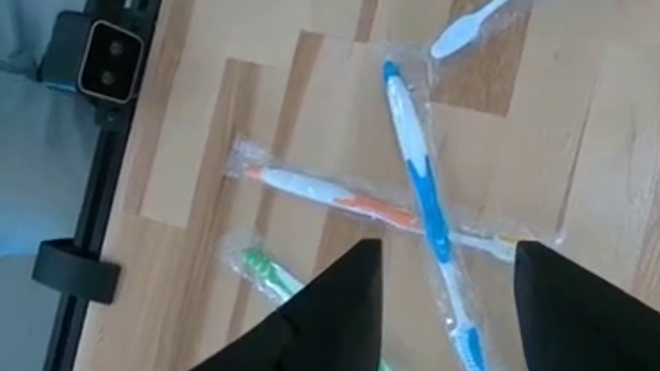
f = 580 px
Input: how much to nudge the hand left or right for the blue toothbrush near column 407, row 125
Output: left: 0.3 cm
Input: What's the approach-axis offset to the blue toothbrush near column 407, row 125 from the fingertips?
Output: 22.0 cm
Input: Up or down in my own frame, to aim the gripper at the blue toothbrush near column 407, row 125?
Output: down
